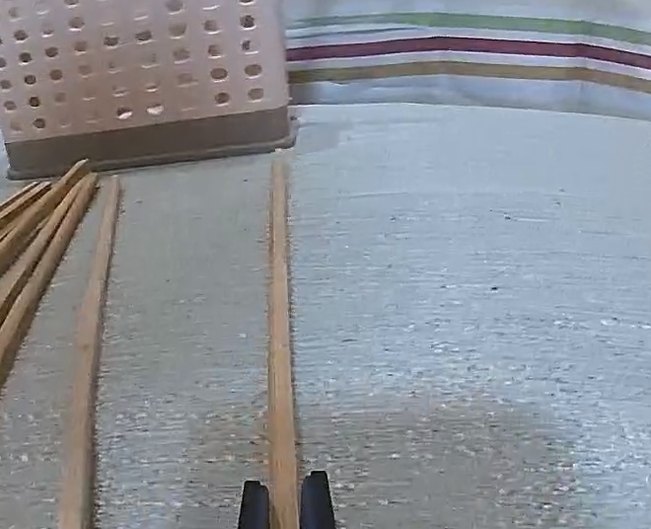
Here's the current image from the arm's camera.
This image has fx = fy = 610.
depth to point (243, 328) (inches): 7
sensor-to-point (325, 124) distance (inches): 15
farther target (point (311, 229), point (469, 362)): point (311, 229)
measured depth of point (374, 158) (inches): 13
depth of point (242, 160) (inches): 13
point (302, 385) / point (325, 124) distance (inches): 10
